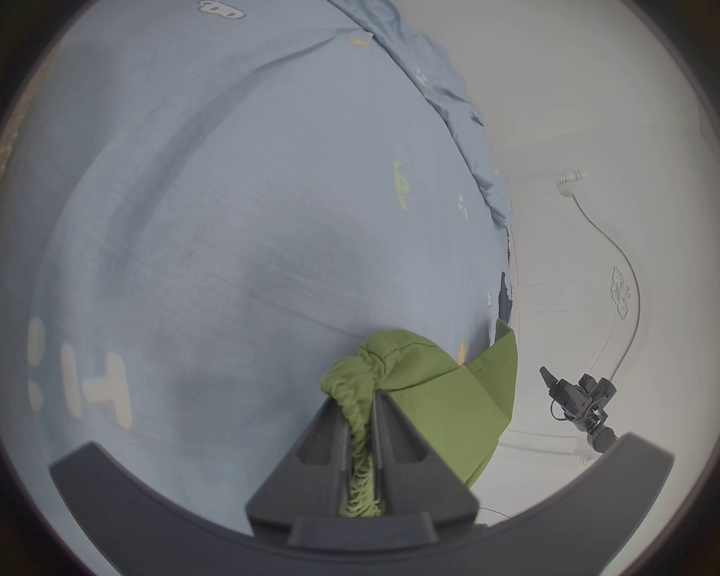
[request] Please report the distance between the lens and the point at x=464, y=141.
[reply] About 366 mm from the camera.
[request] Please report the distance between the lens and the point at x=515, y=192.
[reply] About 907 mm from the camera.
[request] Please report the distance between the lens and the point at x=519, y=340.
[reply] About 716 mm from the camera.
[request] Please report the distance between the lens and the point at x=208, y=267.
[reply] About 60 mm from the camera.
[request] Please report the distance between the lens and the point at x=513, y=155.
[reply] About 1032 mm from the camera.
